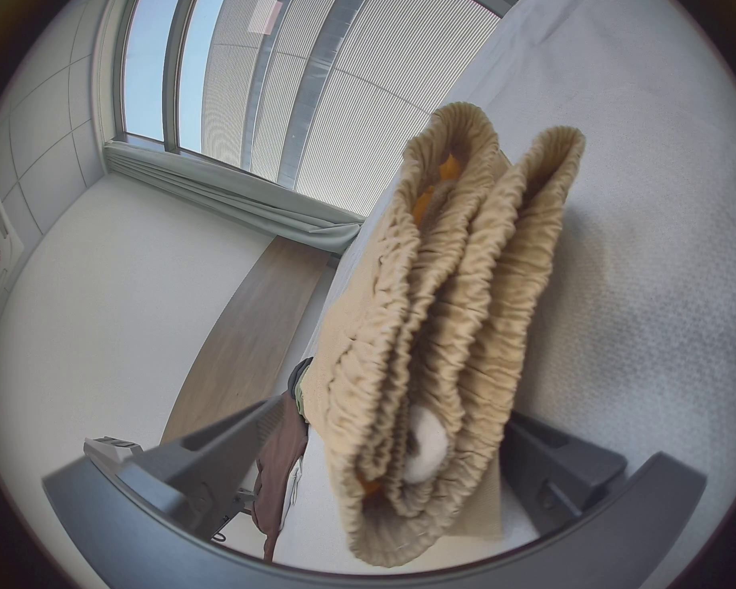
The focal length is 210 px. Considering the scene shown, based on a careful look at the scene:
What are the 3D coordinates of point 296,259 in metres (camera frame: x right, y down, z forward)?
(-0.442, -0.215, 1.228)

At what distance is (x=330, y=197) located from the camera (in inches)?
43.40

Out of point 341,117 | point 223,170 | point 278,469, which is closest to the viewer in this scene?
point 278,469

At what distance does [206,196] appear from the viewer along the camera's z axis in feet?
3.399

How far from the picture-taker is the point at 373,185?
1.015 metres

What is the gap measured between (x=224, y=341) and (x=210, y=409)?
31.9 centimetres

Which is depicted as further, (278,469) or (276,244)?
(276,244)

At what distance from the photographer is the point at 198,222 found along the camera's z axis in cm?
110.6

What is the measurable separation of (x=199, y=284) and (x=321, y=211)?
79.8 centimetres

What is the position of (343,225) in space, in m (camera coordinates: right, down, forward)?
(-0.140, -0.391, 1.133)

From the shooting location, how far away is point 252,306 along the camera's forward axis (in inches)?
39.12

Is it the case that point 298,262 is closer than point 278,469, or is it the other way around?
point 278,469

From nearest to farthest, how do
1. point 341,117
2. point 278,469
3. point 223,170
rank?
point 278,469 < point 341,117 < point 223,170

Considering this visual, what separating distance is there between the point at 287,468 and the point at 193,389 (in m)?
0.745

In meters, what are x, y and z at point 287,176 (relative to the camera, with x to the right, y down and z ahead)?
(-0.465, -0.674, 1.049)

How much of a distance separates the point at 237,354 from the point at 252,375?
12.4 cm

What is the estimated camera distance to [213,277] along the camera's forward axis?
1007mm

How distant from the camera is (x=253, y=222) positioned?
3.686ft

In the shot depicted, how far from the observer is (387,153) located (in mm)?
882

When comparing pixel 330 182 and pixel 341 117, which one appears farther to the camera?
pixel 330 182

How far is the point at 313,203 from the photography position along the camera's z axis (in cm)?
107.5

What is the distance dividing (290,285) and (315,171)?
64.3cm

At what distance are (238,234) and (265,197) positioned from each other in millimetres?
343
